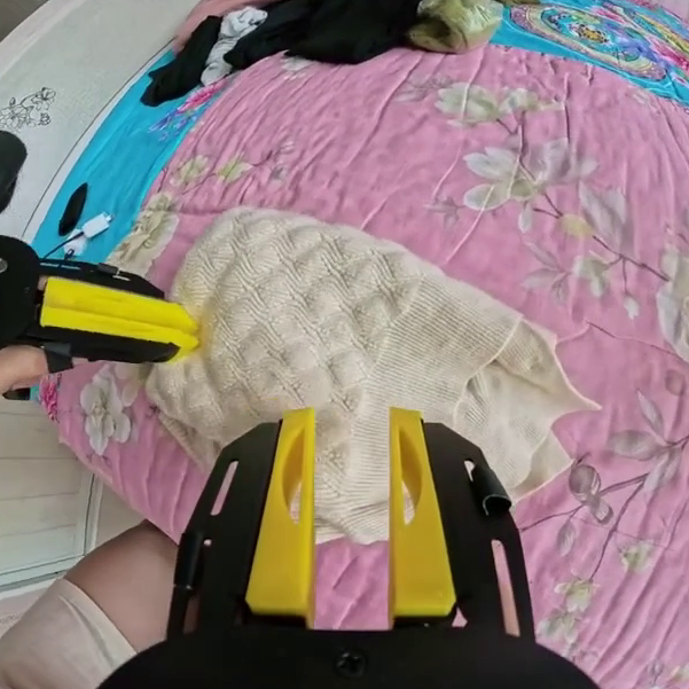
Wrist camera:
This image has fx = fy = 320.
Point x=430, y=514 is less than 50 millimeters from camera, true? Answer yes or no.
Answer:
No.
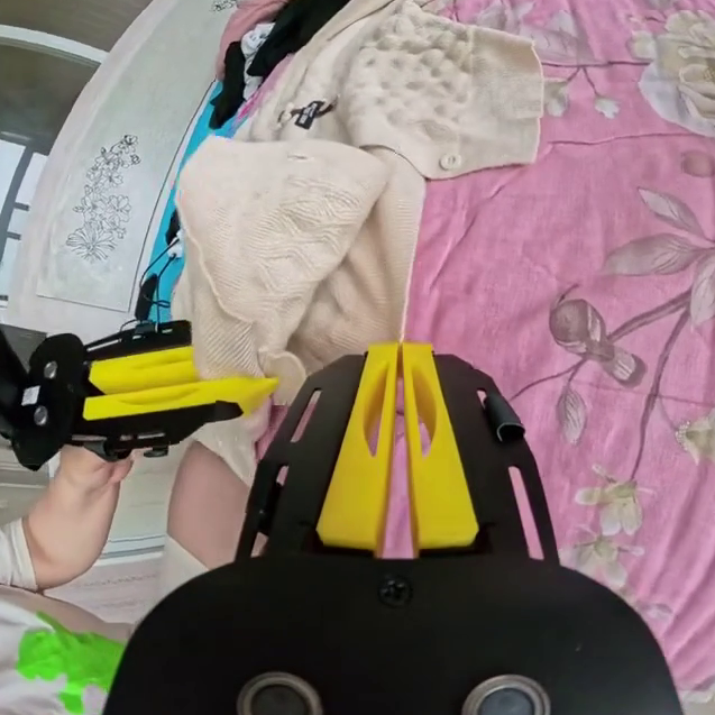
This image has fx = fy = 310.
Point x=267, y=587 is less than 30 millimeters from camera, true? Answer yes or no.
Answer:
No.
